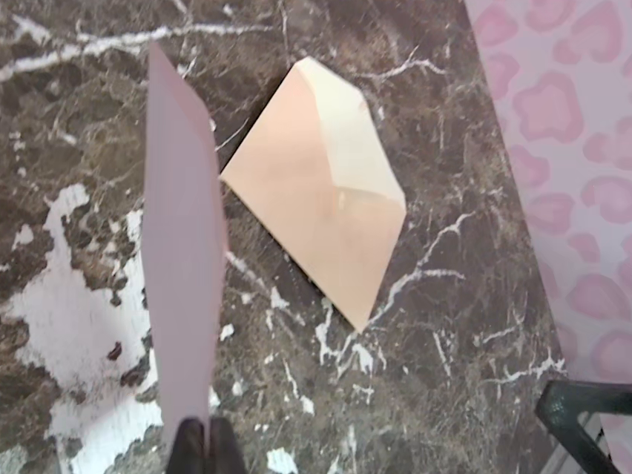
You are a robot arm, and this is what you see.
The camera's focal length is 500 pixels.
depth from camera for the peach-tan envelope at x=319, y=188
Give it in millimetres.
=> Around 369 mm.
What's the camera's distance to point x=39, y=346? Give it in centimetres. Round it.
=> Around 21 cm.
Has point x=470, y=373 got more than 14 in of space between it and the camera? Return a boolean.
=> True
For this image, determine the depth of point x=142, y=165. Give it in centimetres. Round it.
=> Around 27 cm.
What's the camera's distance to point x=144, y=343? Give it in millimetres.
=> Around 256 mm.
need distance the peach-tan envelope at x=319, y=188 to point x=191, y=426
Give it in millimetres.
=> Around 287 mm.
